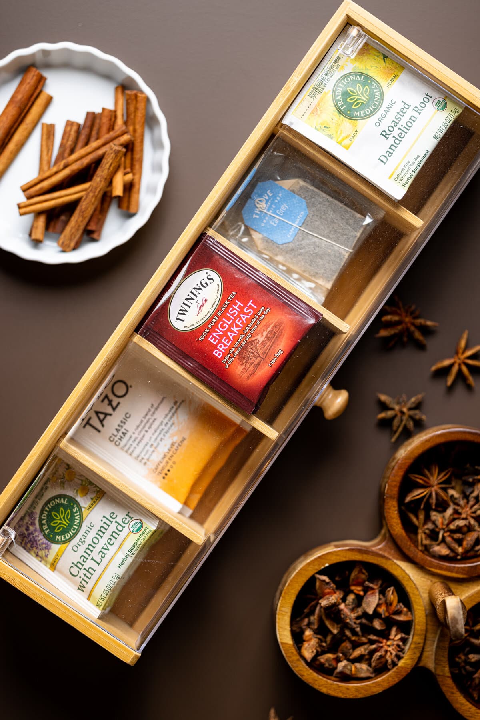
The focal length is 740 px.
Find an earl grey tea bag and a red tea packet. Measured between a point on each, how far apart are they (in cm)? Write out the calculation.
Earl grey tea bag: at (297, 218), depth: about 33.9 cm
Red tea packet: at (227, 323), depth: about 32.8 cm
Difference across the image: about 5.9 cm
Depth difference = 33.9 - 32.8 = 1.1 cm
Total distance = sqrt(difference across the image^2 + depth difference^2) = sqrt(5.9^2 + 1.1^2) = 6.0 cm
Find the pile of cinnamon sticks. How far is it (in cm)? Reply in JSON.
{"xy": [89, 172], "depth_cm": 41.3}
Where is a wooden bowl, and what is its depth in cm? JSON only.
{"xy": [297, 587], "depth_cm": 38.2}
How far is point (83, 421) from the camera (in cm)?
33.5
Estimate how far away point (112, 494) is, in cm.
33.7
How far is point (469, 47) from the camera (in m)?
0.419
